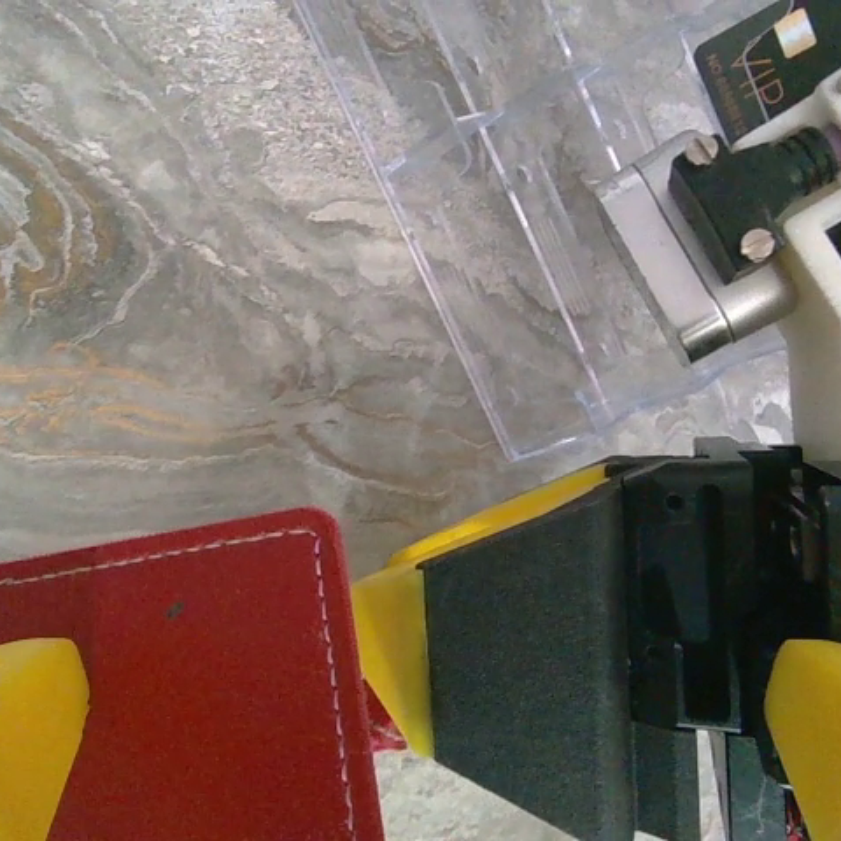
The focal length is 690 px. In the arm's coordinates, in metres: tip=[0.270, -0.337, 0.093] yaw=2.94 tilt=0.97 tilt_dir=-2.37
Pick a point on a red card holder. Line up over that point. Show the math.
Red card holder: pixel (226, 727)
Spot straight below the gripper: (330, 673)
Offset right in the picture ~ -0.016 m
Offset up in the picture ~ -0.007 m
Picture right, in the arm's axes = (cos(yaw), sin(yaw)) = (cos(2.94), sin(2.94)) = (-0.980, 0.200)
Picture up, in the arm's axes = (-sin(yaw), cos(yaw)) = (-0.200, -0.980)
Move = offset right * picture right + offset up * picture up = -0.016 * (-0.980, 0.200) + (-0.007) * (-0.200, -0.980) = (0.017, 0.004) m
Target = tip + move = (0.270, -0.337) + (0.017, 0.004) = (0.287, -0.333) m
Distance to move = sqrt(0.017**2 + 0.004**2) = 0.017 m
Lined up to begin with (within 0.02 m)? 0.017 < 0.02, so yes
